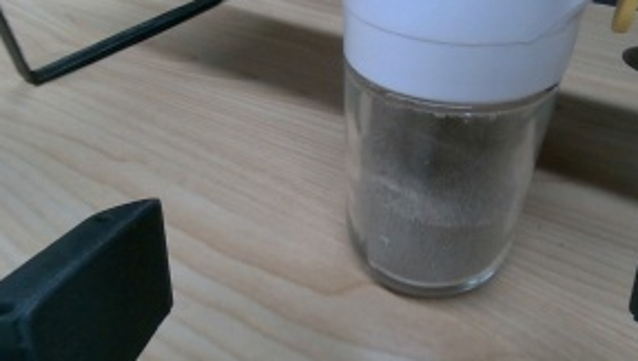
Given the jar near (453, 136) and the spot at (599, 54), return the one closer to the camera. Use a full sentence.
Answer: Of the spot at (599, 54) and the jar near (453, 136), the one nearer the lens is the jar near (453, 136).
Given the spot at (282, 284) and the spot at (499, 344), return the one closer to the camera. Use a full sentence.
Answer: Of the spot at (499, 344) and the spot at (282, 284), the one nearer the lens is the spot at (499, 344).
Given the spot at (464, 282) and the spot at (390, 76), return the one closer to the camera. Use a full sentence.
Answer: Of the spot at (390, 76) and the spot at (464, 282), the one nearer the lens is the spot at (390, 76).
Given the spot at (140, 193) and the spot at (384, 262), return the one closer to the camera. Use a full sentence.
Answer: Of the spot at (384, 262) and the spot at (140, 193), the one nearer the lens is the spot at (384, 262).
